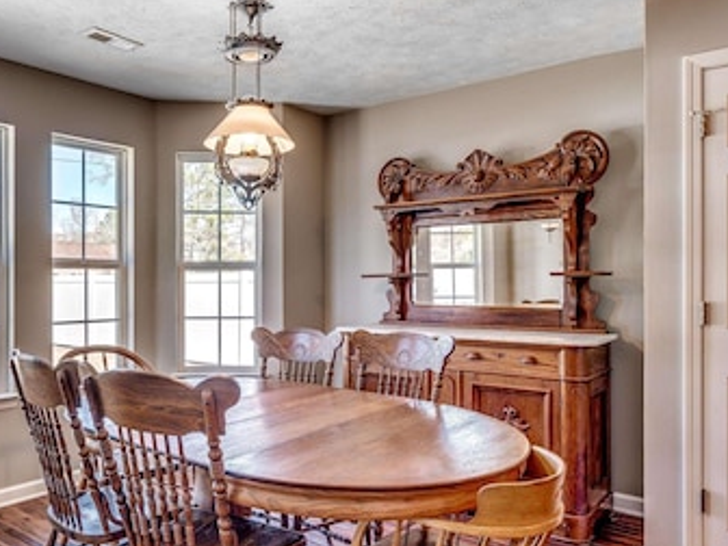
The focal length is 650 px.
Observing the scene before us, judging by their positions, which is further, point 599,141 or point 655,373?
point 599,141

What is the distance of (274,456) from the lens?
5.96 feet

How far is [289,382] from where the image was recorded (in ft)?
10.1

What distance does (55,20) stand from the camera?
294cm

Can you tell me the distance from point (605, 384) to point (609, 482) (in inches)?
21.4

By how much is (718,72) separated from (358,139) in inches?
96.9

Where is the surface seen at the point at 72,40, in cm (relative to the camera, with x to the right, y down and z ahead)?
(-153, -122, 320)

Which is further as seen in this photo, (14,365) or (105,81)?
(105,81)

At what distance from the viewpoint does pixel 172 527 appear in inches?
68.0

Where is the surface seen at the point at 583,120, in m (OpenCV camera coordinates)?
(1.23, -0.88, 4.06)

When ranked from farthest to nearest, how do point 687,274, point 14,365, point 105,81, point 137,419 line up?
1. point 105,81
2. point 687,274
3. point 14,365
4. point 137,419

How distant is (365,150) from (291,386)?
2.45 metres

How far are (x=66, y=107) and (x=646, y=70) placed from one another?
10.2ft

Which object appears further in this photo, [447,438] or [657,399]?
[657,399]

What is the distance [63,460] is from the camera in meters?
2.04

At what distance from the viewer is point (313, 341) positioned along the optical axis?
322cm

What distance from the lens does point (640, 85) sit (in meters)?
3.91

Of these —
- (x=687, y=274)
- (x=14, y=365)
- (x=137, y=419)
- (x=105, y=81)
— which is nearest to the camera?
(x=137, y=419)

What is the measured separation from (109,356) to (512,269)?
8.50 ft

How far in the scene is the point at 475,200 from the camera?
423 cm

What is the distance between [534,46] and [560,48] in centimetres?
16

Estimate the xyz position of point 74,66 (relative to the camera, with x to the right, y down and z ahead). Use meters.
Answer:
(-1.70, -1.22, 3.58)

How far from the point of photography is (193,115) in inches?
174
